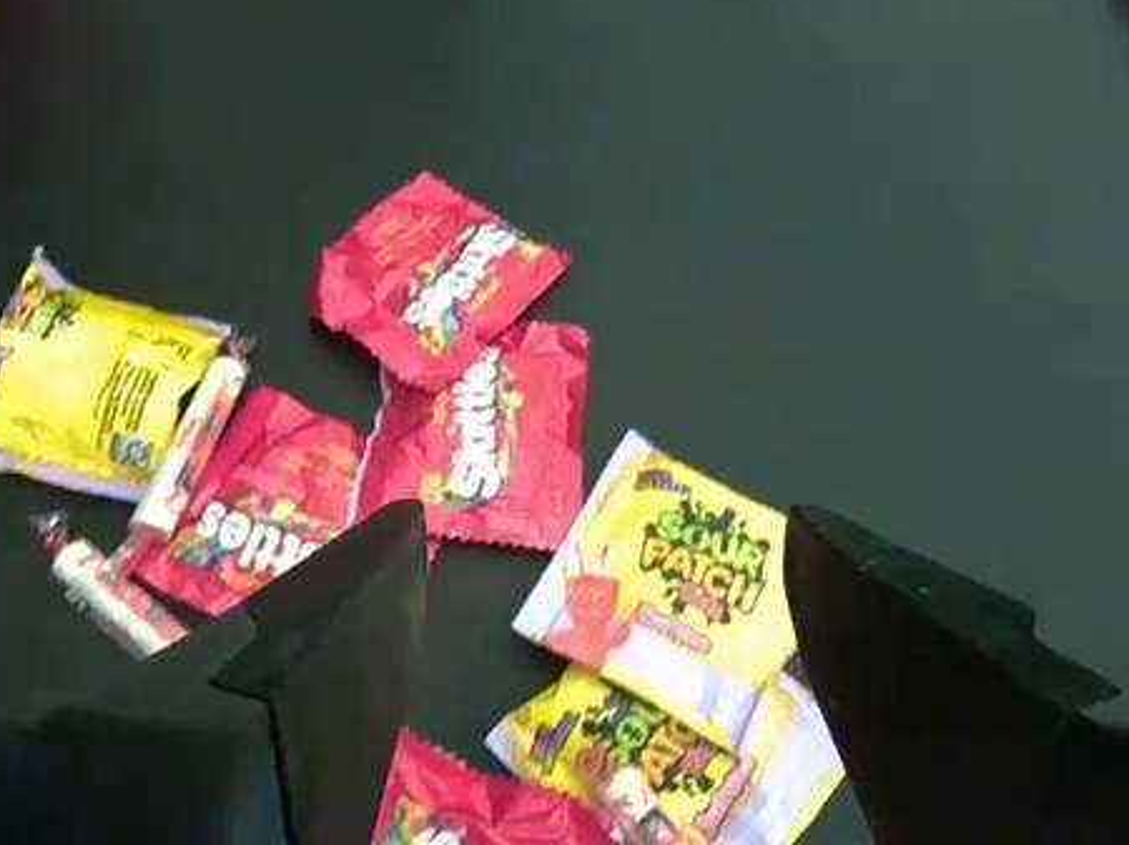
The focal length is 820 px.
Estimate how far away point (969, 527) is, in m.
0.272
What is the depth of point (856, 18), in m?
0.384
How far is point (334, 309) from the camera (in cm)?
28.0
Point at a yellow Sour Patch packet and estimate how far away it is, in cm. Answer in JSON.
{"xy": [63, 419], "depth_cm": 25.3}
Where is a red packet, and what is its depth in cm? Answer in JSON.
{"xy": [432, 272], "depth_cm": 29.3}
